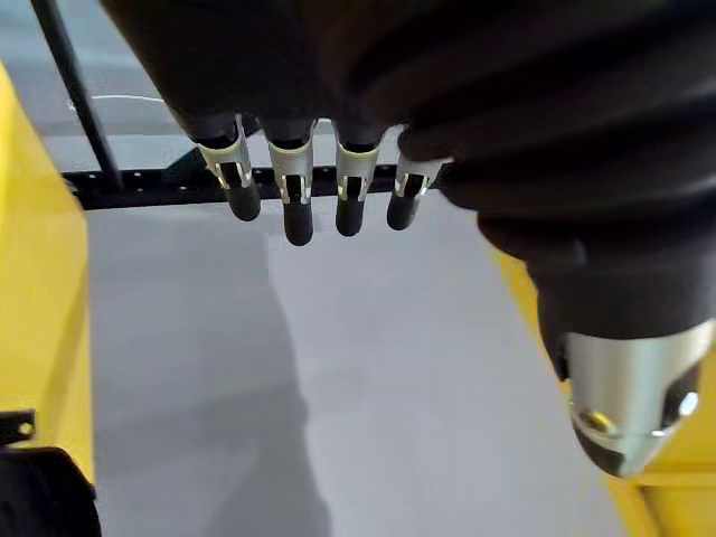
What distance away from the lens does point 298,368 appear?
0.664 metres

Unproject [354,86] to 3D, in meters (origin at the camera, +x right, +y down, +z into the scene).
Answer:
(-0.003, -0.036, 0.064)

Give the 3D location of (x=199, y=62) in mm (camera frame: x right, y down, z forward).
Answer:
(-31, -41, 63)

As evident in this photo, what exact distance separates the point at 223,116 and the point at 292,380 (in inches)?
24.24

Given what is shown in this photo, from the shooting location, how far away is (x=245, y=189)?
0.519ft

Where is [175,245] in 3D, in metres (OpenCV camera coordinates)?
(-0.401, -0.071, 0.708)

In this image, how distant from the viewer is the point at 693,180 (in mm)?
62

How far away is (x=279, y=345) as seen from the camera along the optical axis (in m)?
0.674

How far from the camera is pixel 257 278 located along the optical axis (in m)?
0.727

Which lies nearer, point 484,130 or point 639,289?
point 484,130

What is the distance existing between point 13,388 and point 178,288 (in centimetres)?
49.7

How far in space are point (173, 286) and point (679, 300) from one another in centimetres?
73.9

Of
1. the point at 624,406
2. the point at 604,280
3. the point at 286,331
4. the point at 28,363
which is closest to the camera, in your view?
the point at 604,280

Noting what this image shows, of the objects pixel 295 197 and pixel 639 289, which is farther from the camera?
pixel 295 197

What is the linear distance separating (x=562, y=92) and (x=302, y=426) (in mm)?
657

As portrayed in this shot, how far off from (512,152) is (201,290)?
71.3 centimetres

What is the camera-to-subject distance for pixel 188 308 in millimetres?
661

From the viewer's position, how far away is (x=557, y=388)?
2.639 feet

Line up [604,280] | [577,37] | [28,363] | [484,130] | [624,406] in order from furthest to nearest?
[28,363] → [624,406] → [604,280] → [484,130] → [577,37]

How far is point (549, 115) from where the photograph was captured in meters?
0.061

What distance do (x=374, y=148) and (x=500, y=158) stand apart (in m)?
0.066

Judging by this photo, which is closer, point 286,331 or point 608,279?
point 608,279

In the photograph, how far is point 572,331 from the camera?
0.522ft
